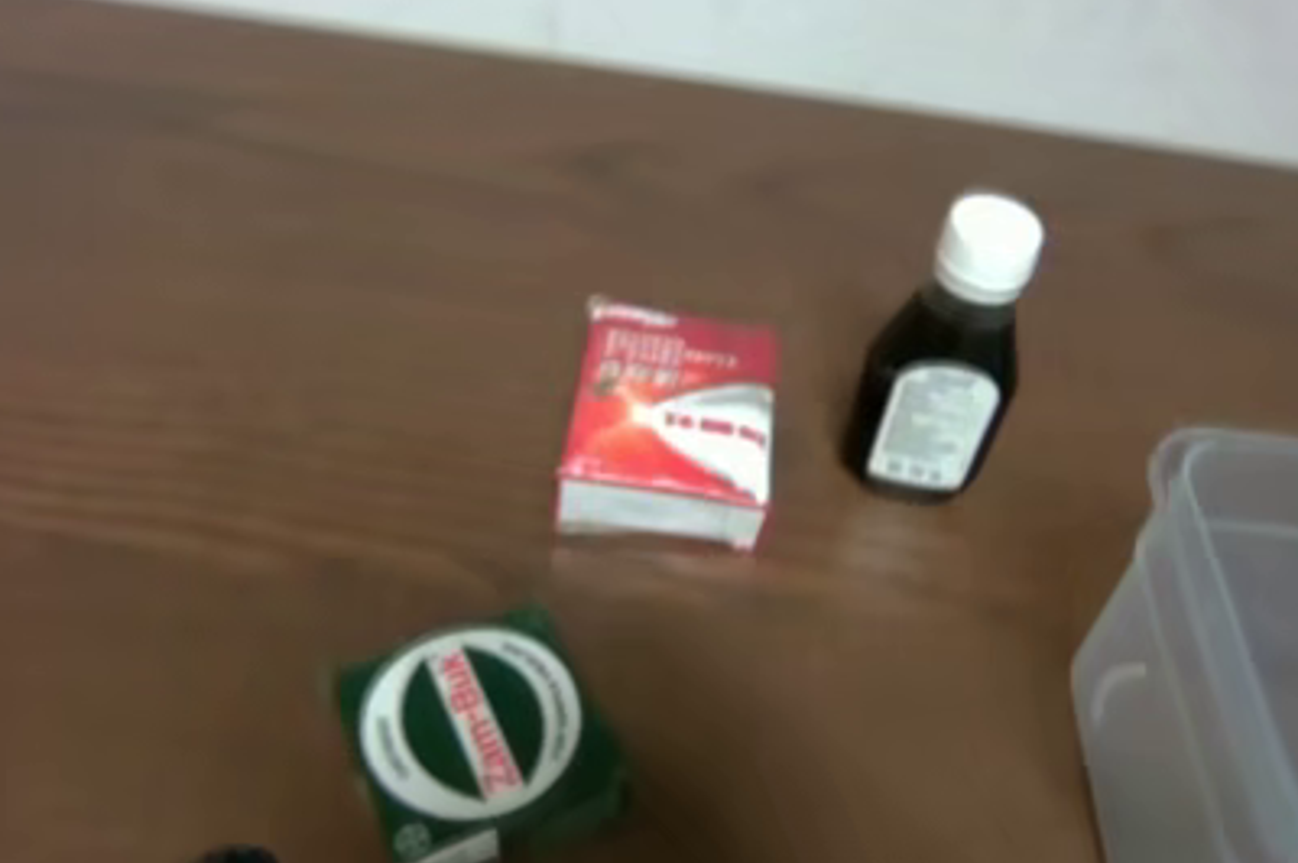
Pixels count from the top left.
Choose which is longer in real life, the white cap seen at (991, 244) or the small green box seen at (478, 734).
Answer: the small green box
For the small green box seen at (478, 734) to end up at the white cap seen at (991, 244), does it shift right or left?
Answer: right
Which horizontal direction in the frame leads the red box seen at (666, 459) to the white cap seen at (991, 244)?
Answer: right
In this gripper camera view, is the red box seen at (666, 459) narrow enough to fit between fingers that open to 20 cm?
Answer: yes
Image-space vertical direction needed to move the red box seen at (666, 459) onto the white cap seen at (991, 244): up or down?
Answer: up
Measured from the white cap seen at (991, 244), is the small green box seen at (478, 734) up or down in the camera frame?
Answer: down
